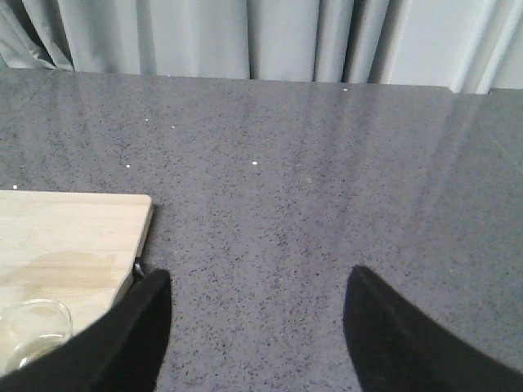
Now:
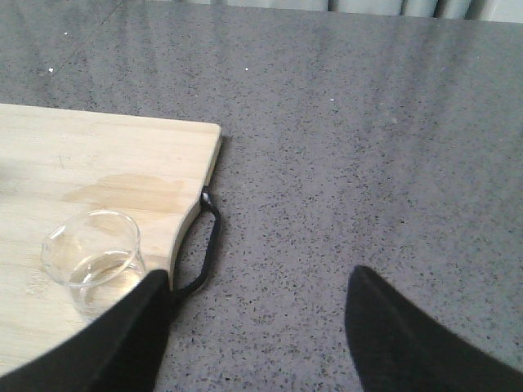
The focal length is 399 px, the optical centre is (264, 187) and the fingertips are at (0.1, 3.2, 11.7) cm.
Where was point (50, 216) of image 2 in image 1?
out of view
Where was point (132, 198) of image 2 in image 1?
[66, 276]
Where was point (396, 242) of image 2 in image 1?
[312, 293]
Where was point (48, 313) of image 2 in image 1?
out of view
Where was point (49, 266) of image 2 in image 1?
out of view
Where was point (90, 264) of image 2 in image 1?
[25, 348]
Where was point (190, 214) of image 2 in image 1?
[123, 286]
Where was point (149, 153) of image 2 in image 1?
[81, 229]
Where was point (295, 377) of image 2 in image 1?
out of view
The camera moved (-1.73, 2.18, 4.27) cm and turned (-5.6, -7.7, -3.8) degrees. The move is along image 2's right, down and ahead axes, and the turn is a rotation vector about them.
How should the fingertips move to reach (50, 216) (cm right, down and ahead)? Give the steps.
In image 1: out of view, so can't triangulate
Depth ≈ 30.3 cm
Right of the camera ≈ -16.1 cm
Down from the camera ≈ 2.2 cm
Offset = (right, down, depth) - fingertips = (-16.1, 2.2, 30.3) - (0.1, 3.2, 11.7) = (-16.2, -1.0, 18.6) cm
Between the fingers? no
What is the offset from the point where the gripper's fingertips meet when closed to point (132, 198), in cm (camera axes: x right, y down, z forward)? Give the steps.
In image 1: (66, 276)
Lens distortion: small
Corrected for the turn = (66, 276) rotated by (5.6, 7.7, 3.8) degrees = (128, 221)
Parallax in y = 221 - 198 = 23 px
Pixels from centre = 221 - 187 = 34 px
Depth = (focal length * move down - pixels from centre * move ahead) / parallax = (399 * 2.18 - 34 * 4.27) / 23 = (869.82 - 145.18) / 23 = 724.64 / 23 = 31.5 cm
Right of the camera = (x - centre x) * depth / focal length = (132 - 264) * 31.5 / 399 = -10.4 cm
Down from the camera = (y - centre y) * depth / focal length = (198 - 187) * 31.5 / 399 = 0.9 cm
Offset = (right, down, depth) - fingertips = (-10.4, 0.9, 31.5) - (0.1, 3.2, 11.7) = (-10.5, -2.3, 19.8) cm
Between the fingers? no
